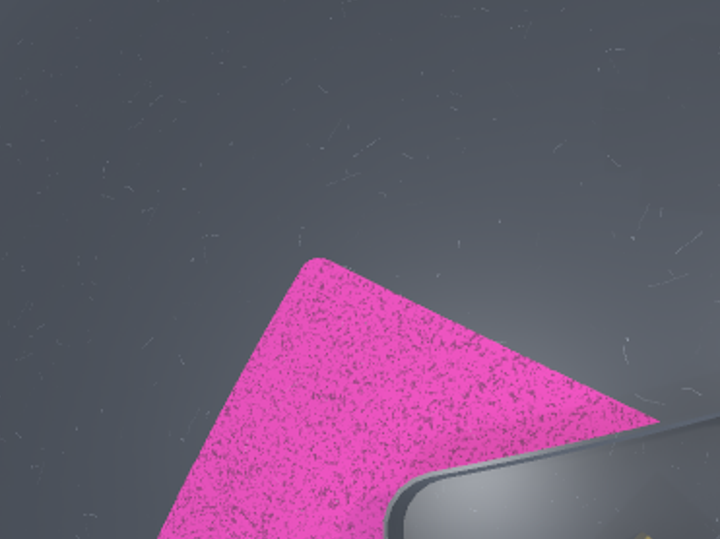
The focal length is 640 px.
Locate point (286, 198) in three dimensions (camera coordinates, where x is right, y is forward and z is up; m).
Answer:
(-0.053, 0.448, 0.050)

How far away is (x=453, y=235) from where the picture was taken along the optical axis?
15.45 inches

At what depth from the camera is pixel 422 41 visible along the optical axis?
45.9 cm

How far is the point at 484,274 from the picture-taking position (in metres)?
0.376

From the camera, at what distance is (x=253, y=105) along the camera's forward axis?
1.622ft

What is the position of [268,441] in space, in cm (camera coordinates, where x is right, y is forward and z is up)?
(-5.9, 38.8, -10.6)

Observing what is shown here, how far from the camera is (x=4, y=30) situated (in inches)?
28.78

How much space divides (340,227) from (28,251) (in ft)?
1.043

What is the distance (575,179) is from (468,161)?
2.79 inches

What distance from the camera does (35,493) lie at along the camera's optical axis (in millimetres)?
446

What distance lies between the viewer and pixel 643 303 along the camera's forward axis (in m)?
0.335

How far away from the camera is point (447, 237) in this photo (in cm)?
39.3
